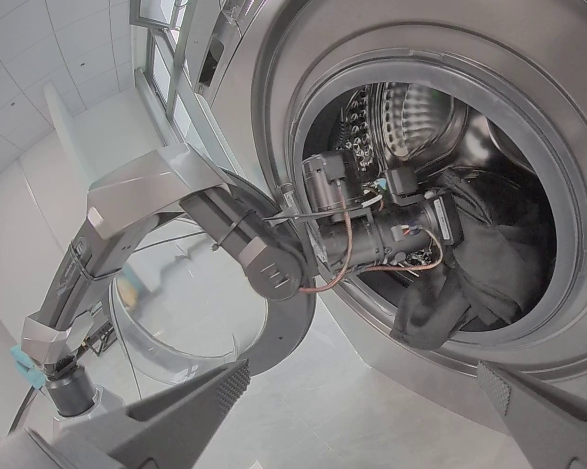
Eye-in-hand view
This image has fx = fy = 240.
**Question:** Pick the farther one: point (468, 194) or point (334, 301).
**Answer:** Point (334, 301).

**Question:** Pick the farther one: point (226, 120) or point (205, 188).
**Answer:** Point (226, 120).

**Question:** Pick the farther one: point (446, 195) or point (569, 198).
**Answer:** Point (446, 195).

**Question:** Along the viewing direction, how far away is point (253, 418), in cm?
**Answer:** 65.9 centimetres.

